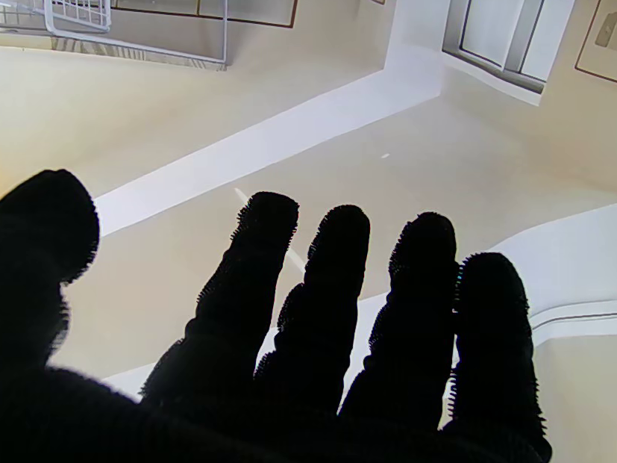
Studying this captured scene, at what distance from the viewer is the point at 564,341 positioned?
51.1 centimetres

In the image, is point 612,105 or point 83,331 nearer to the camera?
point 612,105

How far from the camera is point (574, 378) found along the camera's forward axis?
513 millimetres

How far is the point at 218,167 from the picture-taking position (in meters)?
0.490

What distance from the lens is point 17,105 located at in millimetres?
543

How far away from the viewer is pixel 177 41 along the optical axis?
1.518 ft

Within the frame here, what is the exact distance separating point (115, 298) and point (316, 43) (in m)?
0.429

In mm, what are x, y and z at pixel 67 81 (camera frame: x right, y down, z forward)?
(-321, -199, 516)

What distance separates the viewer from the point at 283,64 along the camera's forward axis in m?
0.453

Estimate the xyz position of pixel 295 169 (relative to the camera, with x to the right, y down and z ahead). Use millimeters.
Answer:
(-16, -73, 478)

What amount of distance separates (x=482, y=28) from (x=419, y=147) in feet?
0.472

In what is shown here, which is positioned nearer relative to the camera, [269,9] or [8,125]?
[269,9]

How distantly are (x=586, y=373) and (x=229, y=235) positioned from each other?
1.505 ft

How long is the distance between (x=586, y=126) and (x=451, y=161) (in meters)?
0.144

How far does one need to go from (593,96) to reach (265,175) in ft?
1.195

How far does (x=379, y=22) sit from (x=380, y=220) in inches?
8.52

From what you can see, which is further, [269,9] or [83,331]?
[83,331]

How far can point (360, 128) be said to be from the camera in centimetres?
46.2

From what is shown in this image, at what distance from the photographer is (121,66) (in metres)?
0.492

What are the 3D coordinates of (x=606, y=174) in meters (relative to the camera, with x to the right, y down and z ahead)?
(0.324, -0.062, 0.467)

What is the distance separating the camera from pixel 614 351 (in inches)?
19.48
